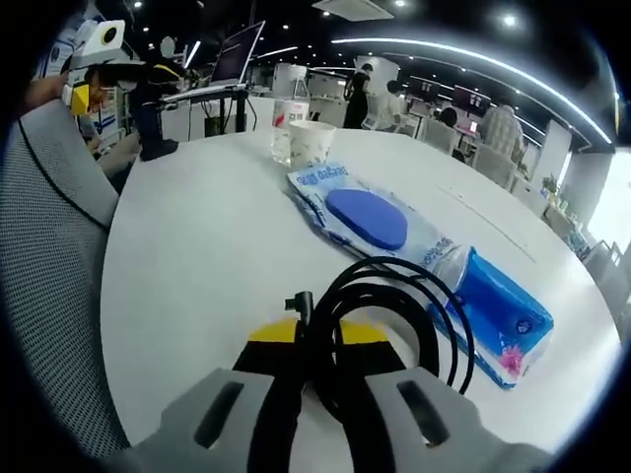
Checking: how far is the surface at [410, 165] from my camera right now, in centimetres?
around 48.9 centimetres
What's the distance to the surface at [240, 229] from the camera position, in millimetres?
around 201 millimetres
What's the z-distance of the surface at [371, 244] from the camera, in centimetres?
around 20.5 centimetres
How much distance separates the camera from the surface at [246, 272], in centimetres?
around 16.0 centimetres
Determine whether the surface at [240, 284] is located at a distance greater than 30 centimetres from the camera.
no
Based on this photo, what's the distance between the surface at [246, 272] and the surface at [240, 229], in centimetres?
around 5.8 centimetres
